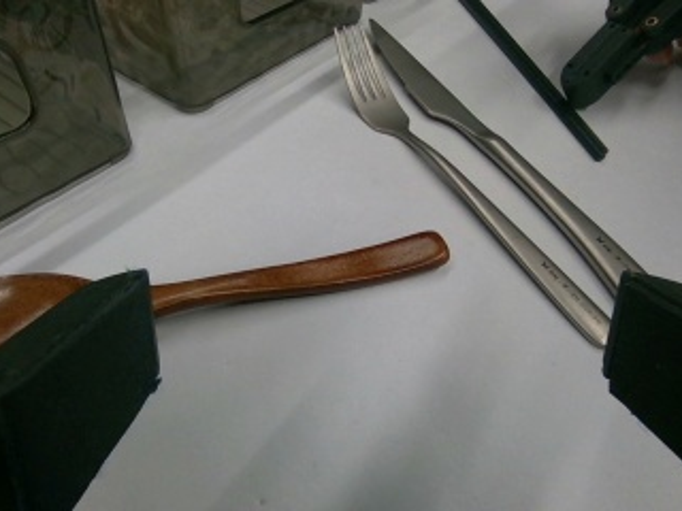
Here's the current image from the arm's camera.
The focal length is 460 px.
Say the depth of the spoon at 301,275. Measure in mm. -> 163
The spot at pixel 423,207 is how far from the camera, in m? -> 0.200
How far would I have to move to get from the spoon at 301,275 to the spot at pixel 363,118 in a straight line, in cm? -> 10.6
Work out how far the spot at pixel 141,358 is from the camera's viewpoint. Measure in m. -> 0.081
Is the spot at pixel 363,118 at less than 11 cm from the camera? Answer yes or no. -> no
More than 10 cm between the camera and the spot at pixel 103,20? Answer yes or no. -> yes
